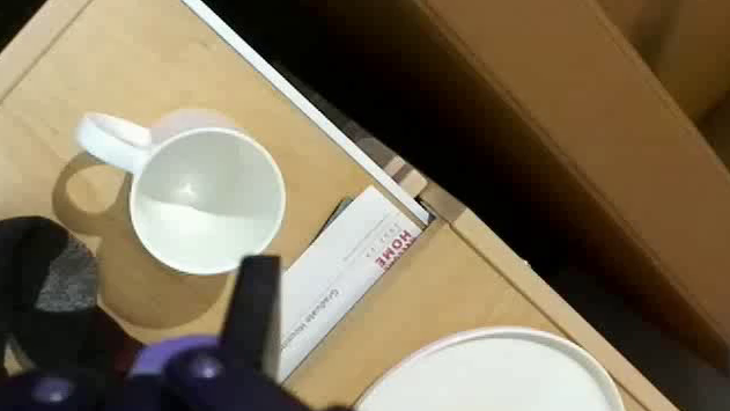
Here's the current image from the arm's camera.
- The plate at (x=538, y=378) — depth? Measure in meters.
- The camera is 0.648 m from the plate at (x=538, y=378).
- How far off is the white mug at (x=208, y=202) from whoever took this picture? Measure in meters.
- Roughly 0.569 m from the viewpoint.
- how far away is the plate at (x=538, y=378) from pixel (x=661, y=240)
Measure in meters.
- ~0.159 m
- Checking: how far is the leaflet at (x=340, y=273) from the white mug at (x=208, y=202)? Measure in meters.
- Just about 0.116 m.
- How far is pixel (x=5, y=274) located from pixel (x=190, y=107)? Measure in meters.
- 0.160 m or so.
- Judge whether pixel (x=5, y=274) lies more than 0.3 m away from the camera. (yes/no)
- Yes
